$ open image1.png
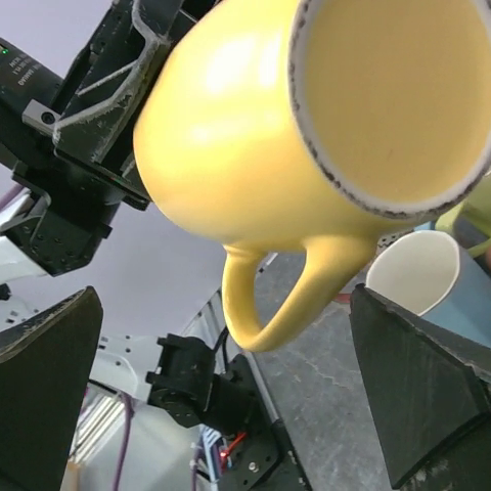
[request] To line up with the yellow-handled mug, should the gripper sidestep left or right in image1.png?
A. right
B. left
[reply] A. right
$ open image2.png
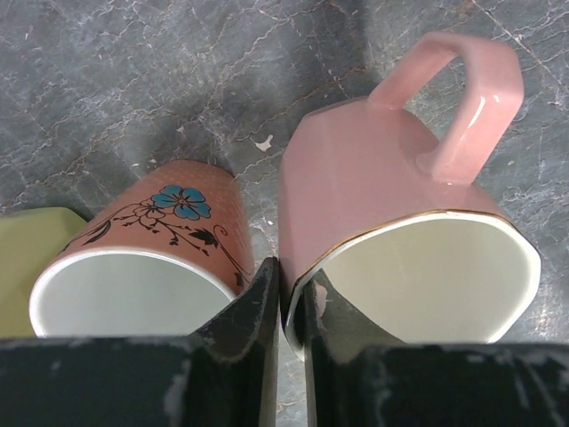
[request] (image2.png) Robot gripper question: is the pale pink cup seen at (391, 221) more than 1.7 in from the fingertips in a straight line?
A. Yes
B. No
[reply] A. Yes
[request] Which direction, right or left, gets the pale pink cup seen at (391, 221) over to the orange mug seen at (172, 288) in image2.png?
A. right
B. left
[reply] B. left
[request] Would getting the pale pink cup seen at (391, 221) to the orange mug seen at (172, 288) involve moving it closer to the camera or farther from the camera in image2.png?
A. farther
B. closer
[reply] A. farther
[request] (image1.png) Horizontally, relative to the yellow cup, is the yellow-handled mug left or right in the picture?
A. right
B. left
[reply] B. left
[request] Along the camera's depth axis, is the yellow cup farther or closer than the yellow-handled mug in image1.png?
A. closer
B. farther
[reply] B. farther
